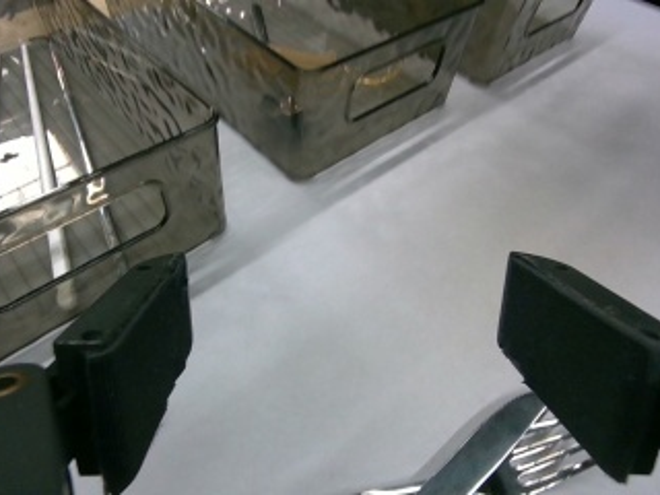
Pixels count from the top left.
<question>Give me the range from the camera to the fork at <481, 458>.
Options: 8.4 centimetres | 1.8 centimetres | 18.4 centimetres | 3.8 centimetres</question>
<answer>18.4 centimetres</answer>
<question>Give me the range from the camera to the point at <133, 54>.
Options: 22.6 centimetres | 39.2 centimetres</question>
<answer>22.6 centimetres</answer>
<question>Give me the range from the camera to the point at <58, 285>.
Options: 18.7 centimetres | 34.2 centimetres</question>
<answer>18.7 centimetres</answer>
<question>Give me the range from the camera to the point at <436, 471>.
Options: 26.0 centimetres | 18.3 centimetres | 12.9 centimetres</question>
<answer>18.3 centimetres</answer>
